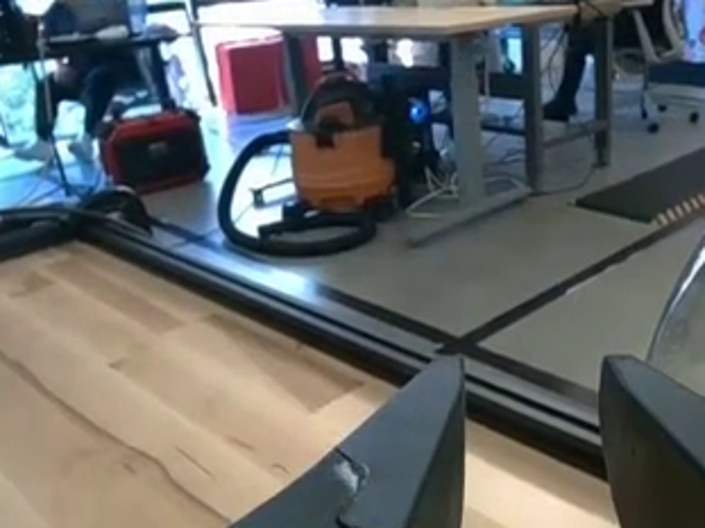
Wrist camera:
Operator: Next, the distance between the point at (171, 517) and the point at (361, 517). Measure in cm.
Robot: Estimated: 33.6 cm.
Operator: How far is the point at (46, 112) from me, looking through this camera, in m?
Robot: Roughly 4.166 m from the viewpoint.
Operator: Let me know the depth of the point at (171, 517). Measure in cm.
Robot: Around 37.0 cm.
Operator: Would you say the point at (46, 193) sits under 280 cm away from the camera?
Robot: No
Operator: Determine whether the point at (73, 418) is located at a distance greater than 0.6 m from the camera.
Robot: No
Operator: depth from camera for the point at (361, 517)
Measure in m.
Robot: I'd estimate 0.061 m.
